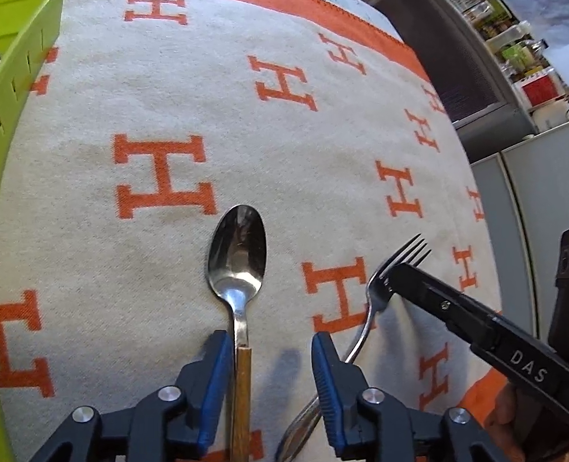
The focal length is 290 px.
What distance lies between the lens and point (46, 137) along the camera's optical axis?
0.10m

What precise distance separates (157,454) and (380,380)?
15.1 cm

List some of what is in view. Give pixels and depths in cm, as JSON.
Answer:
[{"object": "spoon", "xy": [238, 277], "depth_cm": 13.0}, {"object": "cloth", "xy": [173, 86], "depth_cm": 14.5}]

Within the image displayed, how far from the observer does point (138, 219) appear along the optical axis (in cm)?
11.7

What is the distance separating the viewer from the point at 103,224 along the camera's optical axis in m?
0.11

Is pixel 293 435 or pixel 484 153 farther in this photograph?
pixel 484 153

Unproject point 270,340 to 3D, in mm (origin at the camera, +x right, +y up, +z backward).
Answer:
(-6, -52, -132)

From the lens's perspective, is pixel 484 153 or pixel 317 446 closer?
pixel 317 446

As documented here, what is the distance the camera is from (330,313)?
153mm

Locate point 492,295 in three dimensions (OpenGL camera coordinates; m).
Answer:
(0.249, -0.067, -0.279)

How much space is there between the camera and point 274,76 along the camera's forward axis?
18.6 cm

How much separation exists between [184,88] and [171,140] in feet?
0.13

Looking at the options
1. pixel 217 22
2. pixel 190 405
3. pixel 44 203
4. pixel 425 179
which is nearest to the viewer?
pixel 190 405

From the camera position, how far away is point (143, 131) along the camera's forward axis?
0.13 meters

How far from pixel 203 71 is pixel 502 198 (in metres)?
0.66

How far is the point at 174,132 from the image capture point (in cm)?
13.7

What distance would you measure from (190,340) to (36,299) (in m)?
0.07

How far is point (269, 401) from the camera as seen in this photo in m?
0.12
